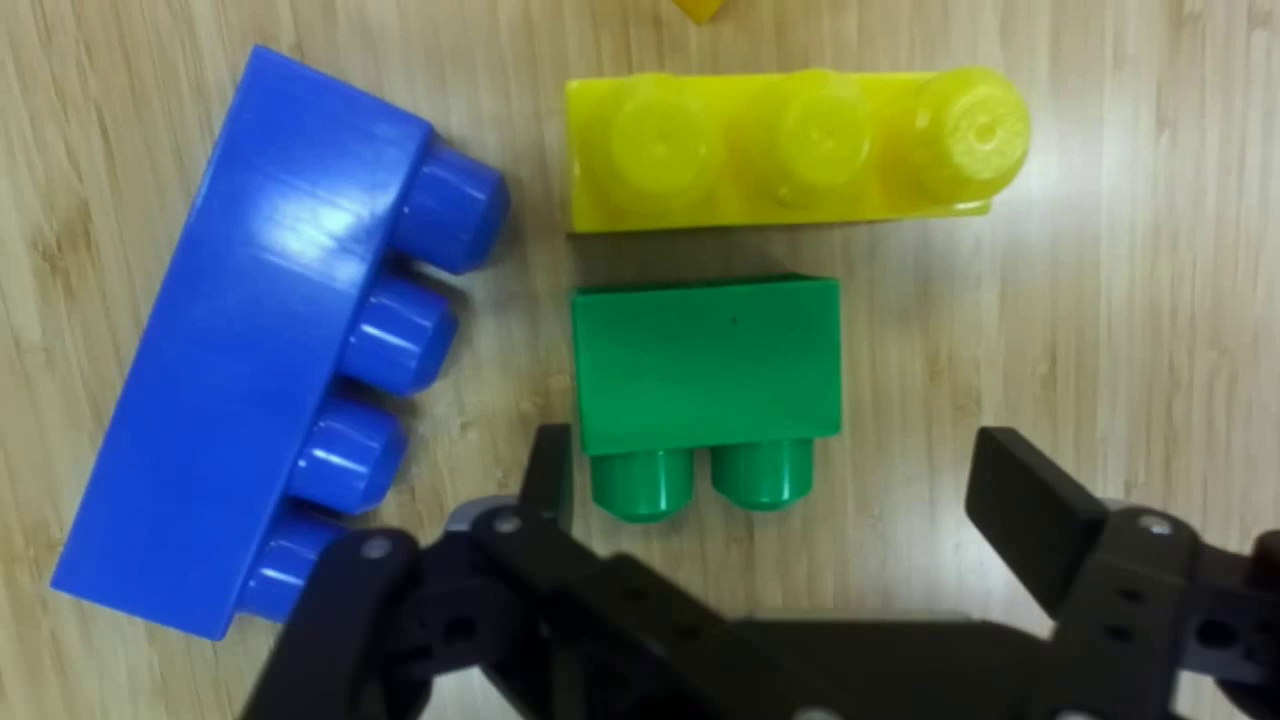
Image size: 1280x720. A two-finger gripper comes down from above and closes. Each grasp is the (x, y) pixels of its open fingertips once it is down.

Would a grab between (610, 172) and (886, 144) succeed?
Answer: No

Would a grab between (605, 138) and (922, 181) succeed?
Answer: No

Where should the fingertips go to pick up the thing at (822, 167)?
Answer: [[764, 274], [768, 31]]

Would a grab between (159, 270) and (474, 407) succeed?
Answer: Yes

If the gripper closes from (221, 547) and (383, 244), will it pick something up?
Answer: No

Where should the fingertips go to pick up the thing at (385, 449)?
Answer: [[150, 294], [465, 422]]

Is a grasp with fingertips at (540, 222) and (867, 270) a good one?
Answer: No

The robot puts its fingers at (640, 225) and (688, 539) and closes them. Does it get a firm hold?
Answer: No

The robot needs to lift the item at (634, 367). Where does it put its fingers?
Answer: [[535, 402], [846, 372]]

